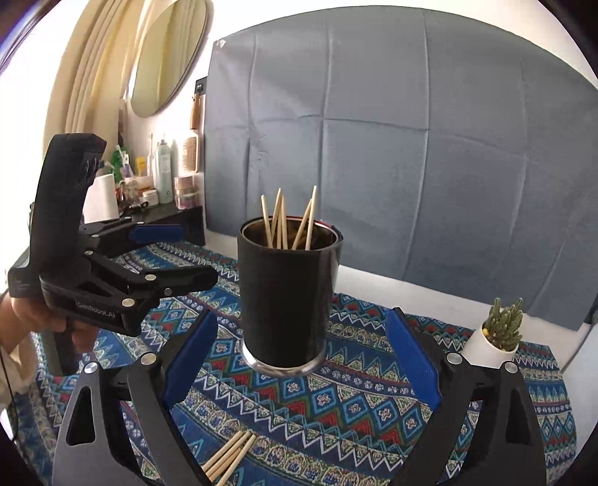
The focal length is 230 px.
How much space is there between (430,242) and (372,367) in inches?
10.39

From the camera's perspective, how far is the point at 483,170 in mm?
297

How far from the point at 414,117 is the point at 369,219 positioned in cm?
22.3

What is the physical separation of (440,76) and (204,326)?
19.67 inches

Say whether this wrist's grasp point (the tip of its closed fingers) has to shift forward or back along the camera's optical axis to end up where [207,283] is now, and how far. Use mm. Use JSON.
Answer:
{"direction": "forward", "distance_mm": 19}

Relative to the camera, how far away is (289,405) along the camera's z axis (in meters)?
0.21

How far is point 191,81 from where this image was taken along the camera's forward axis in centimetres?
54.4

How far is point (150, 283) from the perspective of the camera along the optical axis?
10.9 cm

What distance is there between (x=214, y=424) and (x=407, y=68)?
608 mm

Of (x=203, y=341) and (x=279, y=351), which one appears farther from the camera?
(x=279, y=351)

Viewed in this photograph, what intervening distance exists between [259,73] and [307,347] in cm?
58.4

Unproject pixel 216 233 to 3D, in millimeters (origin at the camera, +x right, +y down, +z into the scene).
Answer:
(-250, -47, 677)

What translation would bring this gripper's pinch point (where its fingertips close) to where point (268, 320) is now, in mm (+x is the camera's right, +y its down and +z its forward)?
(-32, 36, 95)

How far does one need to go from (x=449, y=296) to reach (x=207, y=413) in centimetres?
47.4

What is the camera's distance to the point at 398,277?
0.45 m

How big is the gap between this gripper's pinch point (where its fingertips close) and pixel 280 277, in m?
0.07

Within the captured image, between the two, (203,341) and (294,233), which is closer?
(203,341)

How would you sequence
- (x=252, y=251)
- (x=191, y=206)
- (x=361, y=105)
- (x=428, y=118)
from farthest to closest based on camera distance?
(x=191, y=206)
(x=361, y=105)
(x=428, y=118)
(x=252, y=251)

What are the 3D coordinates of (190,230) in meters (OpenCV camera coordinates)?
(-0.337, -0.057, 0.659)

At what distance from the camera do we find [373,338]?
0.31 meters

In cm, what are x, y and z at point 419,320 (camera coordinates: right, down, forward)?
(20.7, 12.3, 34.4)

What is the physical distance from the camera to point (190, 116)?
58.4 cm

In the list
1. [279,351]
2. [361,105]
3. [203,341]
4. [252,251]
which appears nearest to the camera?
[203,341]

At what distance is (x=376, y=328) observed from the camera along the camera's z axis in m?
0.33

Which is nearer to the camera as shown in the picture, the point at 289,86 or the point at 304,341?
the point at 304,341

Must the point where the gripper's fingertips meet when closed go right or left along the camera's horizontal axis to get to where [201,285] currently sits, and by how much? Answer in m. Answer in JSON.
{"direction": "left", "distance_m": 0.066}

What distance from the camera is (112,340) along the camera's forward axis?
0.783 feet
